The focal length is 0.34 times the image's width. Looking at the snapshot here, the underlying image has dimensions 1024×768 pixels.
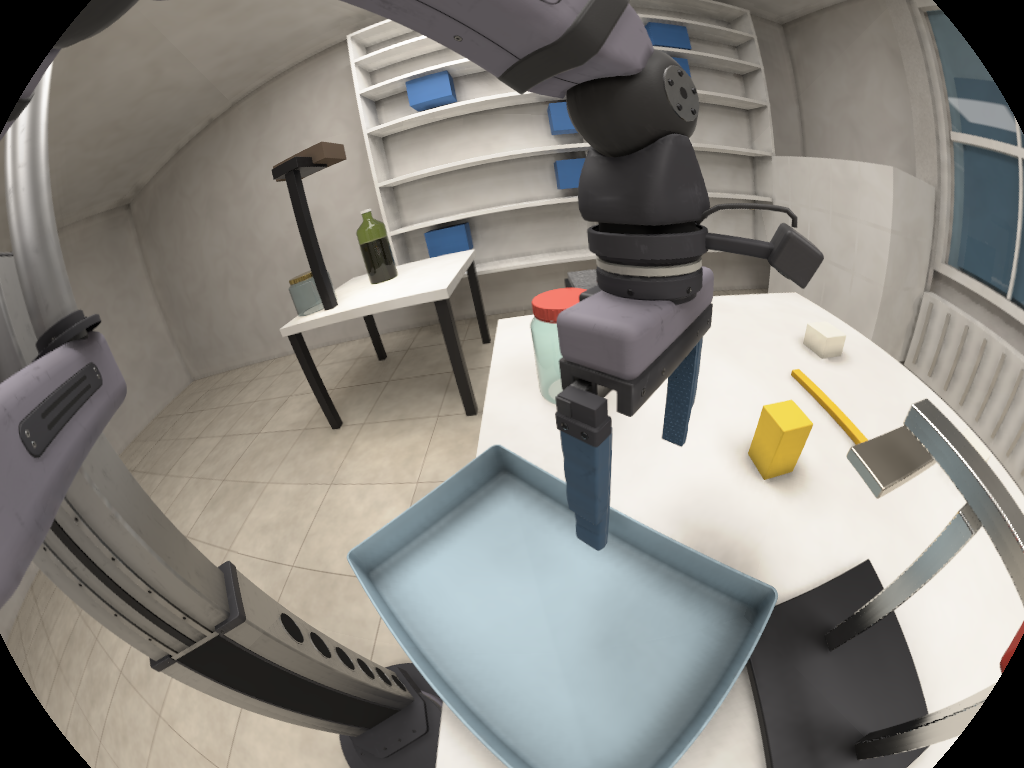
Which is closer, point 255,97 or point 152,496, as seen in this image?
point 152,496

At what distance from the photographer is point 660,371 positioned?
0.569ft

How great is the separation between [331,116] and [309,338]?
91.28 inches

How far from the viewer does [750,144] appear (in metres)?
1.972

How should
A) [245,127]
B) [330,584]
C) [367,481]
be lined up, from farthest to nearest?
[245,127] > [367,481] > [330,584]

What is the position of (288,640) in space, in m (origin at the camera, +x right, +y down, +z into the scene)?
(-0.332, 0.381, 0.331)

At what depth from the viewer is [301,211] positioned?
1.336 m

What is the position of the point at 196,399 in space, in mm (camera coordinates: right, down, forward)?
(-3916, 192, 2987)

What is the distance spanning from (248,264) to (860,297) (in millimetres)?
5362

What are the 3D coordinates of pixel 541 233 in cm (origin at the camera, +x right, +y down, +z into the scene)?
(23.9, -121.8, 259.3)

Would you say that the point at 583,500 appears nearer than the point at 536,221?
Yes

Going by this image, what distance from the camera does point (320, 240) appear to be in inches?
107.87

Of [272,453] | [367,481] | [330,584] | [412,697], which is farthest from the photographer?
[272,453]

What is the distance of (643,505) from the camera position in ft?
1.146

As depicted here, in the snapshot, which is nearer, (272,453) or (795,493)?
(795,493)

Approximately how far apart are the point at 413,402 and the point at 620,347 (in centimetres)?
204.0

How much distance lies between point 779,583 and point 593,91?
16.16 inches

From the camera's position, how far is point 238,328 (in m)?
3.231

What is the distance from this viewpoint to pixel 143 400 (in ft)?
8.876

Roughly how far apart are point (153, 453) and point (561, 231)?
4544 millimetres

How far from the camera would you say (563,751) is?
0.148 m

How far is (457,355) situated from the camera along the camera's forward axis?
1.658 metres

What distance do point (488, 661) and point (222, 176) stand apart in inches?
174.09
